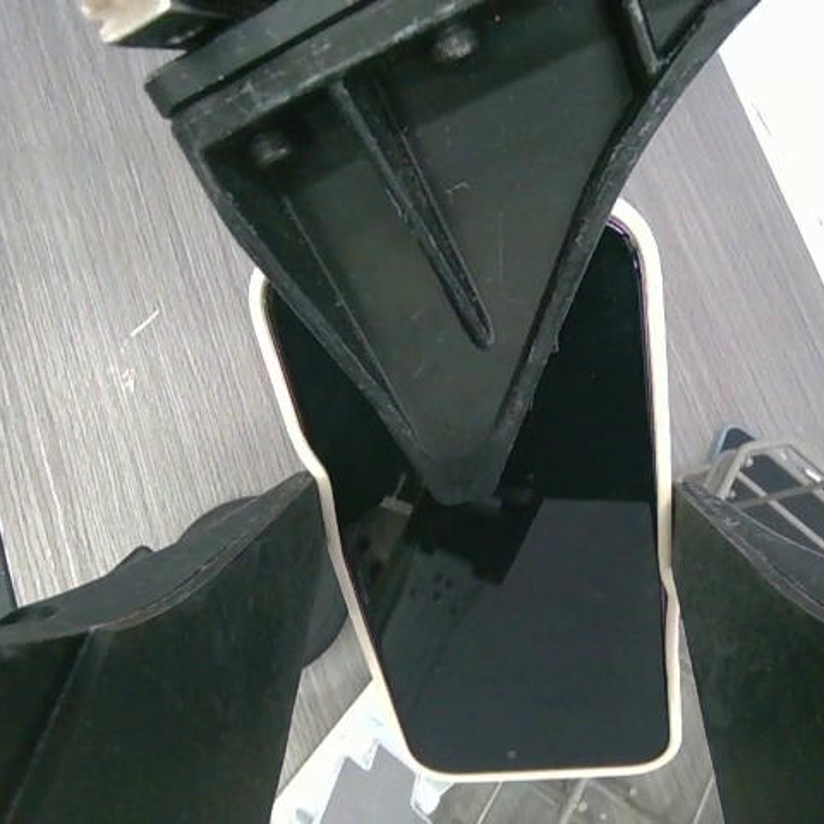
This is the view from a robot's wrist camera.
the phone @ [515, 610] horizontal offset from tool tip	4mm right
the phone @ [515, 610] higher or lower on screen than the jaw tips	lower
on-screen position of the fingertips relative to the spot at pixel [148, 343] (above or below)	below
